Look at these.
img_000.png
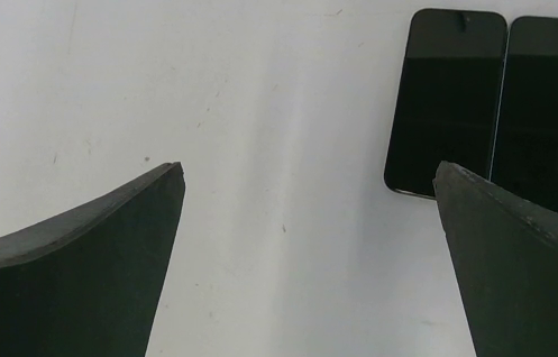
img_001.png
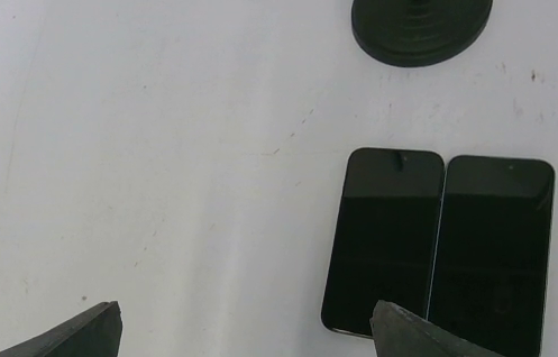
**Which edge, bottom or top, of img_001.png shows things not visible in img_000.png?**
Top.

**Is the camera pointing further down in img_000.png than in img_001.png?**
Yes.

